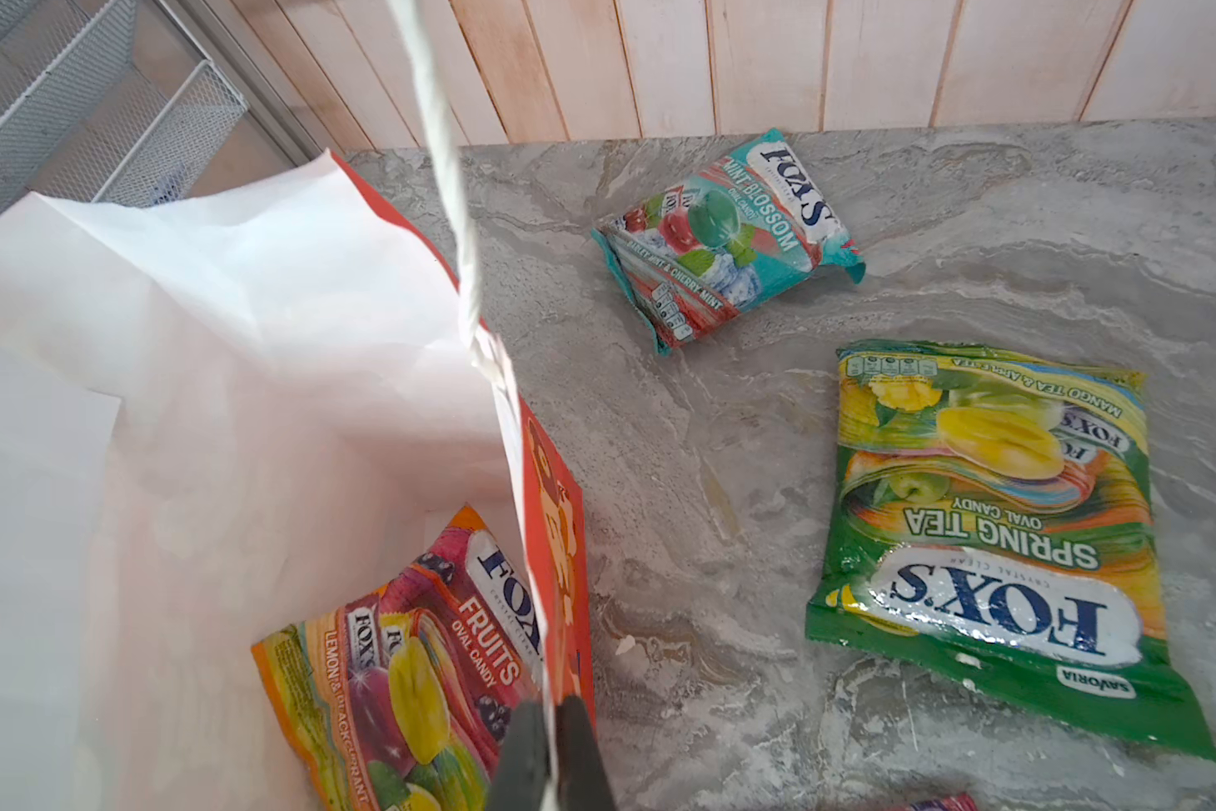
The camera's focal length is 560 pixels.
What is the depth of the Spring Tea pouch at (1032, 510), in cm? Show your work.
Real size ≈ 15.4 cm
Endpoints: (1009, 701), (1051, 362)
Size in pixels = √((1051 - 1009)² + (701 - 362)²) = 342 px
Distance = focal length × real size / size in pixels = 560 × 15.4 / 342 = 25.2 cm
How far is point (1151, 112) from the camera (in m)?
0.33
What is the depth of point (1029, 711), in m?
0.23
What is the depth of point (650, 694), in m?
0.30
